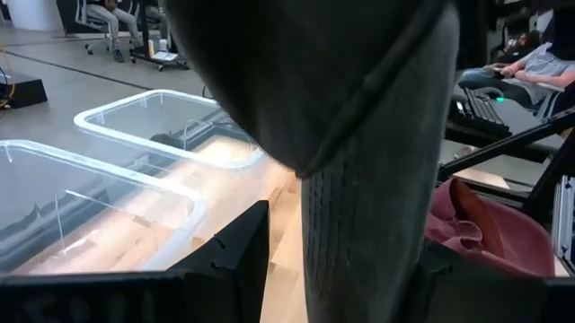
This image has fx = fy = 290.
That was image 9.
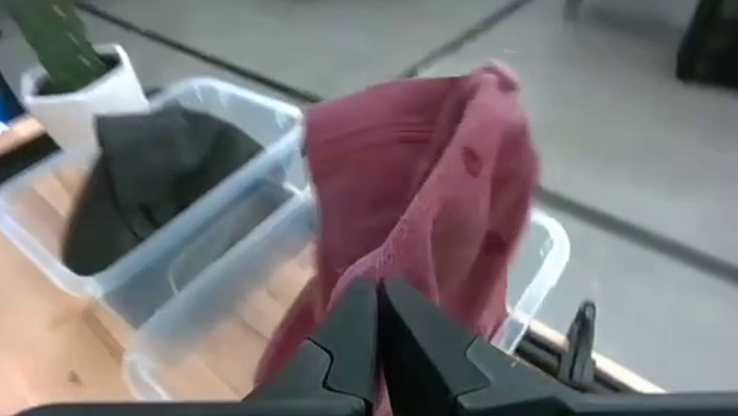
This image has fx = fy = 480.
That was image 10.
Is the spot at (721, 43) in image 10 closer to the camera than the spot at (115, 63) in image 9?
yep
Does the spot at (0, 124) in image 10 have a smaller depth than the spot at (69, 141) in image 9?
yep
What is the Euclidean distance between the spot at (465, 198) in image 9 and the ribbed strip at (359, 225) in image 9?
55 cm
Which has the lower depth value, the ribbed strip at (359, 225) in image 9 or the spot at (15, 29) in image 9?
the ribbed strip at (359, 225) in image 9
